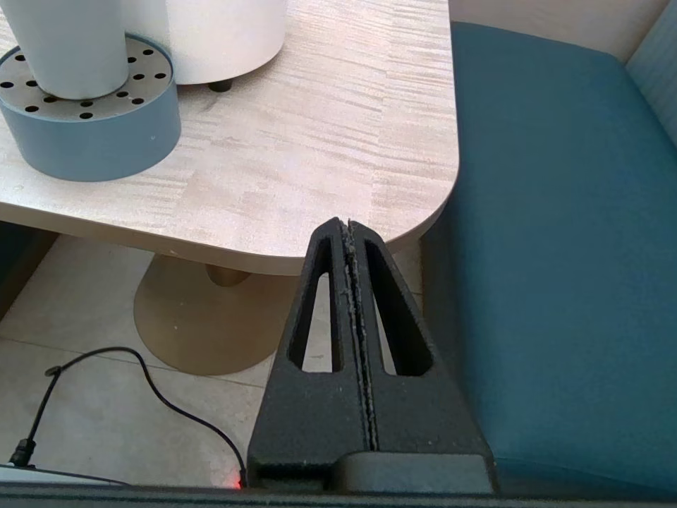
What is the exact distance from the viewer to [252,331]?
1020mm

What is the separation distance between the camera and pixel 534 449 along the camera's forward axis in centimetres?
55.8

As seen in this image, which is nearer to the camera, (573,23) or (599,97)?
(599,97)

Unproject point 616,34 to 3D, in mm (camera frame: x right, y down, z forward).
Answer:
(847, -672, 1442)

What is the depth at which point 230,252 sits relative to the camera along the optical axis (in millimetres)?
283

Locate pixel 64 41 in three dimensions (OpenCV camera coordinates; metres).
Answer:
(-0.161, -0.125, 0.250)

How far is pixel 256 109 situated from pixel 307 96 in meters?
0.052

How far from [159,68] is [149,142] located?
0.056m

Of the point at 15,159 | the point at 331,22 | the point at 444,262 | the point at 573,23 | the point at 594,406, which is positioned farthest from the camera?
the point at 573,23

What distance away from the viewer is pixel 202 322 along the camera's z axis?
1.015m

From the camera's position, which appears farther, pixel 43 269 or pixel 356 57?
pixel 43 269

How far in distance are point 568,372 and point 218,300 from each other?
736 millimetres

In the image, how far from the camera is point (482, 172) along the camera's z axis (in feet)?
2.804

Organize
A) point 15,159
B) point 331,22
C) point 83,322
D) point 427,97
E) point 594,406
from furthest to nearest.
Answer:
1. point 83,322
2. point 594,406
3. point 331,22
4. point 427,97
5. point 15,159

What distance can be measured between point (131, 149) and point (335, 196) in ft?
0.475

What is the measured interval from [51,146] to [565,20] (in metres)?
1.562

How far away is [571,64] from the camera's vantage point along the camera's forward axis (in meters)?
1.160

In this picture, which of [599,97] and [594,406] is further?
[599,97]

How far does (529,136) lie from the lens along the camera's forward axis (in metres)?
0.947

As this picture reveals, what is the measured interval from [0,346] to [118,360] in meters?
0.258

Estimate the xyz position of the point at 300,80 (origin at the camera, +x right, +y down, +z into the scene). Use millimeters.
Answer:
(-37, -164, 423)

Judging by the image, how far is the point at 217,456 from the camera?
847mm

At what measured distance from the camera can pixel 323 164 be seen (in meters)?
0.349
